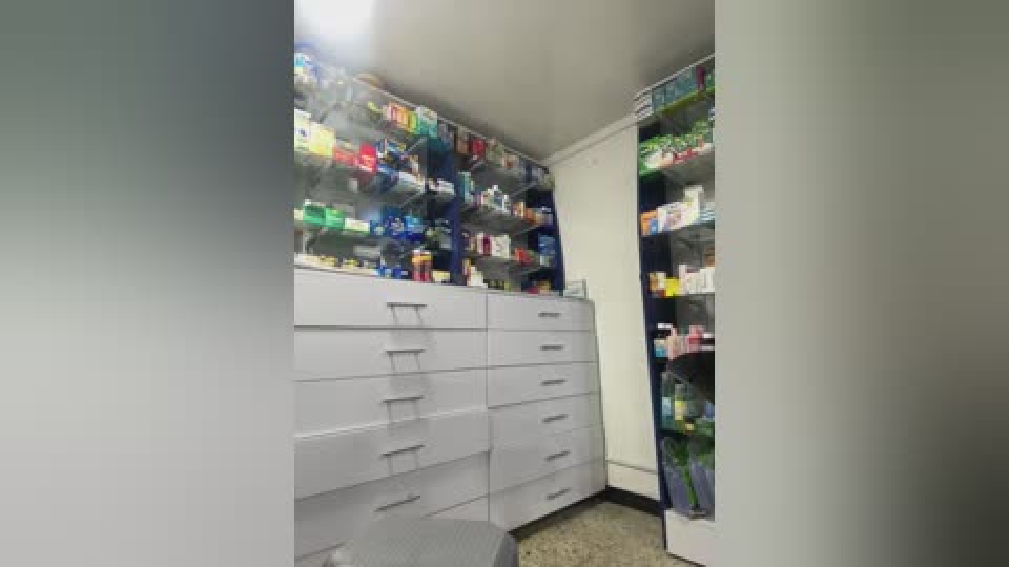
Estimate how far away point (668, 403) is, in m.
1.81
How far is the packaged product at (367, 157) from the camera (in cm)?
186.9
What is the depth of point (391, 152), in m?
1.95
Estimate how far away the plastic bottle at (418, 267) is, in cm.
200.4
